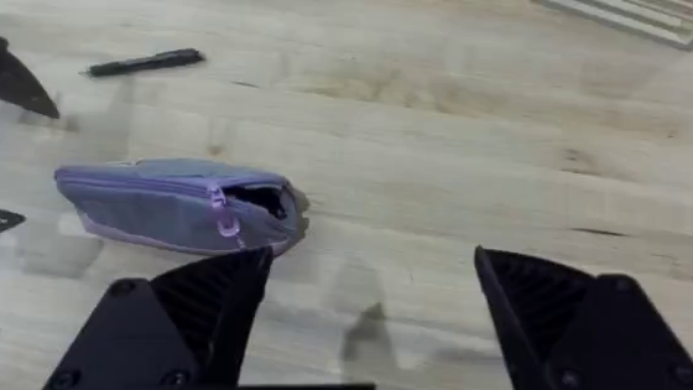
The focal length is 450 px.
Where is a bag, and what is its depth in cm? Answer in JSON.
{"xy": [180, 204], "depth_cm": 38.4}
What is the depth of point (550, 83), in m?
0.493
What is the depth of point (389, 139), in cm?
48.6
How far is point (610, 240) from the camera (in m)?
0.443
